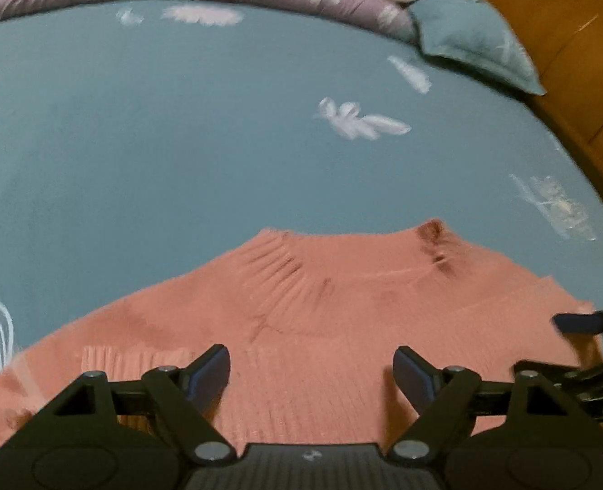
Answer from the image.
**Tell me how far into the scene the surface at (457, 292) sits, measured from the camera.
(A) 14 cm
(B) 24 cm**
(B)

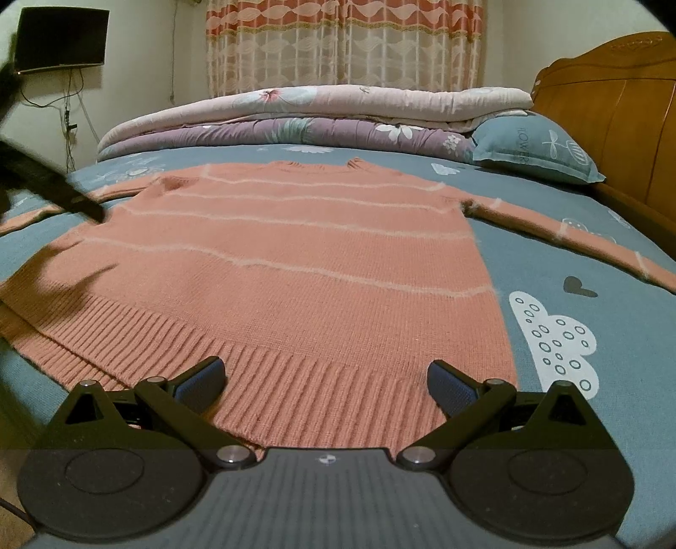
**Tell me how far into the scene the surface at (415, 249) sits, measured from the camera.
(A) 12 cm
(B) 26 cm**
(B)

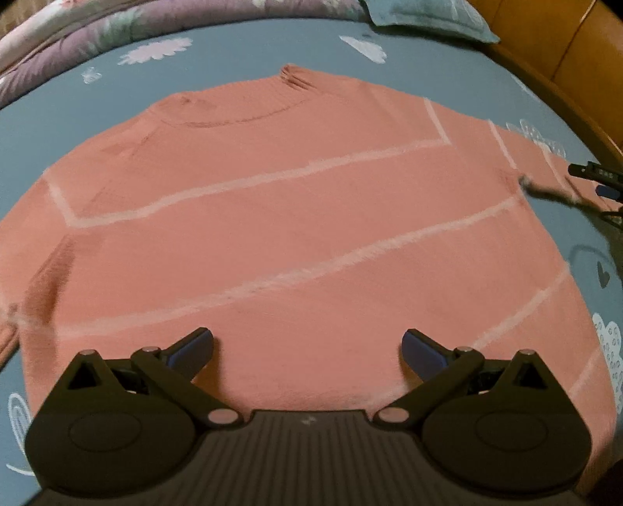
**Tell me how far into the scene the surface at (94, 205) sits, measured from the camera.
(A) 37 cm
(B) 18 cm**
(B)

